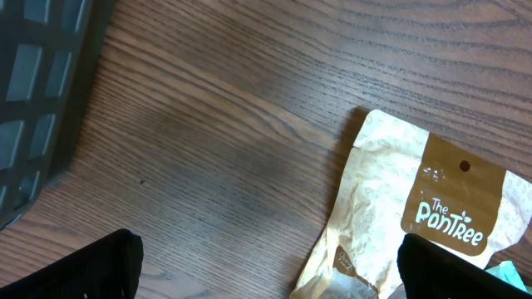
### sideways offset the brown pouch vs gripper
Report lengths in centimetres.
right: 10.1cm

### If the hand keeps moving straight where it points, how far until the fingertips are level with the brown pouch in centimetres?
7.4cm

